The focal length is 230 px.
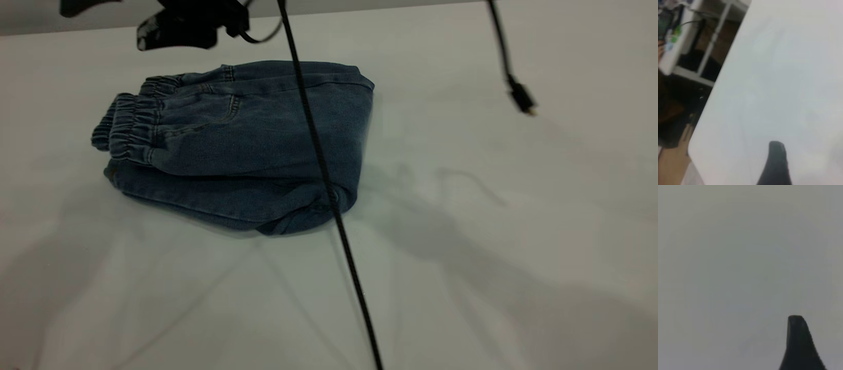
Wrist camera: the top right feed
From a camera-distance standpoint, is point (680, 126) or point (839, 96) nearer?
point (839, 96)

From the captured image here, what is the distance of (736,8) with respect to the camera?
1.505 meters

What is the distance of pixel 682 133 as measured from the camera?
1977mm

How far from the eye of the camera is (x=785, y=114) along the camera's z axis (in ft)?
1.327

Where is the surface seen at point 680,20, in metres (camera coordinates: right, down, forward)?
(-0.463, -0.479, 1.578)

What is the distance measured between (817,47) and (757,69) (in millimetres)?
153

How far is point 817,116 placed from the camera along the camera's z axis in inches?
13.84

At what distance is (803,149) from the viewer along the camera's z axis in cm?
35.4

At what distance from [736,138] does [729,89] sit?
0.433 ft

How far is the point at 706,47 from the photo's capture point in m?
1.580

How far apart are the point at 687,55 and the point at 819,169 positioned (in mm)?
1478

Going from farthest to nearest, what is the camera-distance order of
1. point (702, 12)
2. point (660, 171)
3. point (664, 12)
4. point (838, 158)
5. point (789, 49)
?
point (660, 171), point (664, 12), point (702, 12), point (789, 49), point (838, 158)

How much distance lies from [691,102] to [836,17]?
5.534 ft

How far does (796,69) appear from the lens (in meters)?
0.413

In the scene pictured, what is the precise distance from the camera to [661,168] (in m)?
2.963

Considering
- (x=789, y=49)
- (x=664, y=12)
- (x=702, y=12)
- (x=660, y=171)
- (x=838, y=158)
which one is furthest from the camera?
(x=660, y=171)

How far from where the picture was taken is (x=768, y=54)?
0.490 meters

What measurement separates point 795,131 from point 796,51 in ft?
0.480

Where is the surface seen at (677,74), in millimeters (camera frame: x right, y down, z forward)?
(-472, -119, 1531)

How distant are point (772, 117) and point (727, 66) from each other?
0.242 meters

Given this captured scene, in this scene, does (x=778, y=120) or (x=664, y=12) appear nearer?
(x=778, y=120)

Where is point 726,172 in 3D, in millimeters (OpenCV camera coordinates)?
(-50, 168, 489)
